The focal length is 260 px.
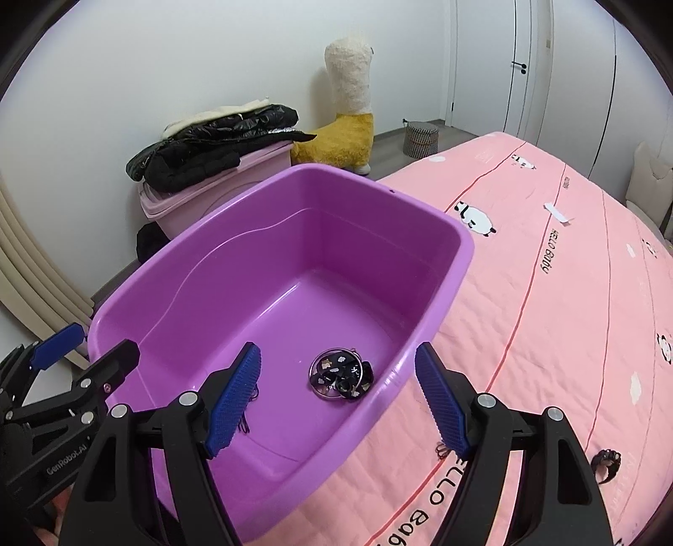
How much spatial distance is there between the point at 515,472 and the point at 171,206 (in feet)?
3.658

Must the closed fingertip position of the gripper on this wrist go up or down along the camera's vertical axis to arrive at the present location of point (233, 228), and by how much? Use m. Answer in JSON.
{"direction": "up", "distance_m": 0.106}

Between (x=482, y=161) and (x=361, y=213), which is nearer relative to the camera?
(x=361, y=213)

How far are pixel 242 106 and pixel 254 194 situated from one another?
1.005 metres

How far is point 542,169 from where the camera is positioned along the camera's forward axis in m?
0.726

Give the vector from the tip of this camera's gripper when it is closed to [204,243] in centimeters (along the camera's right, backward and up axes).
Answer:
(-15.0, -13.1, 8.5)

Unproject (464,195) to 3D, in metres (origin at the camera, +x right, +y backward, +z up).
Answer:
(0.322, -0.574, 0.232)

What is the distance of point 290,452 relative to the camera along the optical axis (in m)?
0.271

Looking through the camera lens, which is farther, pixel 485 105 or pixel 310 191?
pixel 485 105

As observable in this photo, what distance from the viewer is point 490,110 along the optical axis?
6.071 feet

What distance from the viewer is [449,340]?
0.357 meters

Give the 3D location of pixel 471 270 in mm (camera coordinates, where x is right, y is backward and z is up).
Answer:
(245, -432, 30)

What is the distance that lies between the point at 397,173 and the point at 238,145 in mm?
613

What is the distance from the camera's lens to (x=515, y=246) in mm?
468

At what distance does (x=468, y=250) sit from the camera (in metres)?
0.223

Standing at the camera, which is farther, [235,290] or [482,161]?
[482,161]

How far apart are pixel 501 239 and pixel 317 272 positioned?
40.4 centimetres

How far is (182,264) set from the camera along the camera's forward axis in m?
0.247

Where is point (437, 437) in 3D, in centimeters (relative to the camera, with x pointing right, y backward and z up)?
(12.9, -27.7, -19.4)

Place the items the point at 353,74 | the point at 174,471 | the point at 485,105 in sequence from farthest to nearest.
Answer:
1. the point at 485,105
2. the point at 353,74
3. the point at 174,471

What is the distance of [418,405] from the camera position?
12.00 inches

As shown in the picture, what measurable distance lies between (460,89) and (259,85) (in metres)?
2.183

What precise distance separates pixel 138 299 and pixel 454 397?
284 mm

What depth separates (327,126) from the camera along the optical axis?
4.318ft

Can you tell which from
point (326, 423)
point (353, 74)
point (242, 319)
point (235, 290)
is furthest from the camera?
point (353, 74)

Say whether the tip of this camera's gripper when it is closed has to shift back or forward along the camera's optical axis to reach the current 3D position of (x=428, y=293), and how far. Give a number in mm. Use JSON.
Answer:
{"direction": "forward", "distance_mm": 170}

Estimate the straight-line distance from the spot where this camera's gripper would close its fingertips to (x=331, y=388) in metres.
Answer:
0.208
